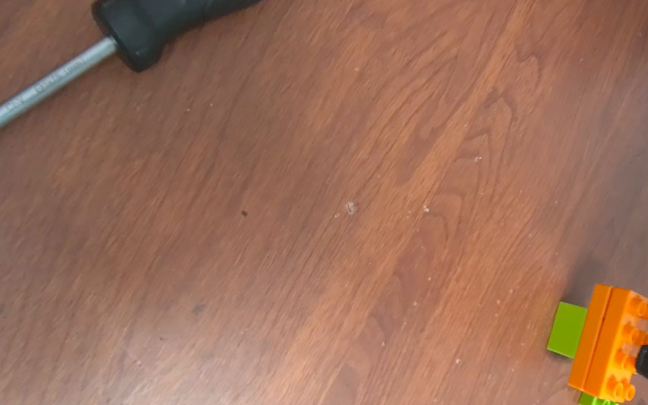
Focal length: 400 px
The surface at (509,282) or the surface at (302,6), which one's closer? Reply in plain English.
Depth-wise, of the surface at (302,6) and the surface at (509,282), the nearer is the surface at (302,6).
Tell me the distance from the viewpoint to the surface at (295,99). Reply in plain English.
In camera coordinates, the surface at (295,99) has a depth of 0.18 metres.
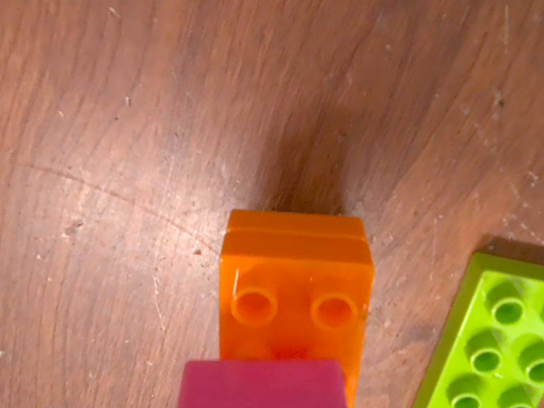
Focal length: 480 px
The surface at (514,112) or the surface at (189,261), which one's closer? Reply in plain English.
Depth-wise, of the surface at (189,261) and the surface at (514,112), the nearer is the surface at (514,112).
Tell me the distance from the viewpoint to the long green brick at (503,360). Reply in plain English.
In camera coordinates, the long green brick at (503,360) has a depth of 0.13 metres.
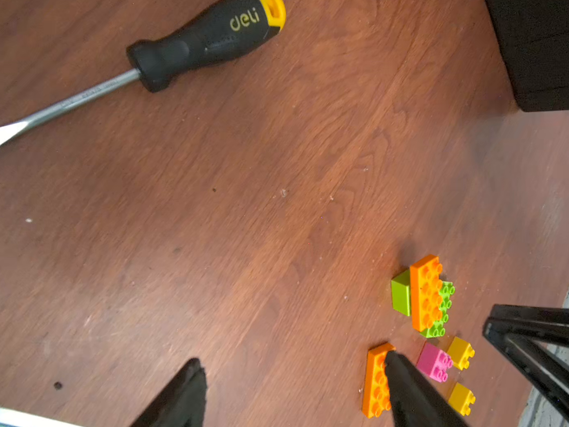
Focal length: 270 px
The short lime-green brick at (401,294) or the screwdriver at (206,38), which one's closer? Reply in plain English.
Depth-wise, of the screwdriver at (206,38) and the short lime-green brick at (401,294), the nearer is the screwdriver.
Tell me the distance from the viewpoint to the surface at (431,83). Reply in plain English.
In camera coordinates, the surface at (431,83) has a depth of 0.27 metres.
